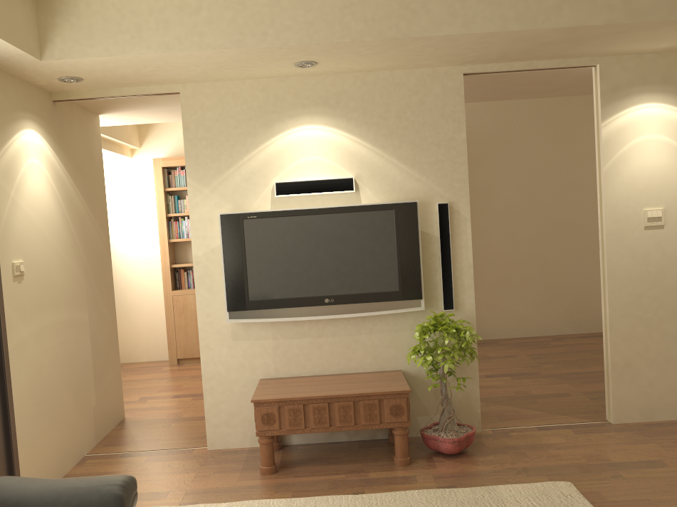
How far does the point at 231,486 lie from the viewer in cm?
386

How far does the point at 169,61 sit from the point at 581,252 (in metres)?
5.74

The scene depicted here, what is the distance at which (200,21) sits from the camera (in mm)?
3584

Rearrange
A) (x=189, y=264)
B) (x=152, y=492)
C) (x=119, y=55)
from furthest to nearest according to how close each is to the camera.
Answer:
(x=189, y=264) → (x=152, y=492) → (x=119, y=55)

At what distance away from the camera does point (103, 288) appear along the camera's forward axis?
5141mm

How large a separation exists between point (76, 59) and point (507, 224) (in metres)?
5.49

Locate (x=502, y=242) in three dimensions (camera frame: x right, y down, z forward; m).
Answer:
(2.01, -0.13, 7.73)

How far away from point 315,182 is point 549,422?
2.46 metres

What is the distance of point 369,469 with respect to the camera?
399cm

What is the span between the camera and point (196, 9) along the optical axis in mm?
3581

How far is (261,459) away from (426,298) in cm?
157

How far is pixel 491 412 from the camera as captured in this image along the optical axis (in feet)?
16.3

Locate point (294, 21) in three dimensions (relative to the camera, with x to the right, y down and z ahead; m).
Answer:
(-0.25, -1.32, 3.59)

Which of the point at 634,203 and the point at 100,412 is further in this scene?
the point at 100,412

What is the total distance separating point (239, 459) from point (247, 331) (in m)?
0.87

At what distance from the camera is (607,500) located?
3380 mm

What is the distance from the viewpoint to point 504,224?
25.3ft

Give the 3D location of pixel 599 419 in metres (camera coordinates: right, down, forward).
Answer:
(1.92, 1.22, 4.65)

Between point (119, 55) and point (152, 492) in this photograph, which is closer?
point (119, 55)

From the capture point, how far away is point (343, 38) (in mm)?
3603

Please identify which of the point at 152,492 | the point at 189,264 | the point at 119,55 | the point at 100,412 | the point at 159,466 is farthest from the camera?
the point at 189,264

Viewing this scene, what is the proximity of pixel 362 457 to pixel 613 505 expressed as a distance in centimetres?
155

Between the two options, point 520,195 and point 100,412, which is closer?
point 100,412
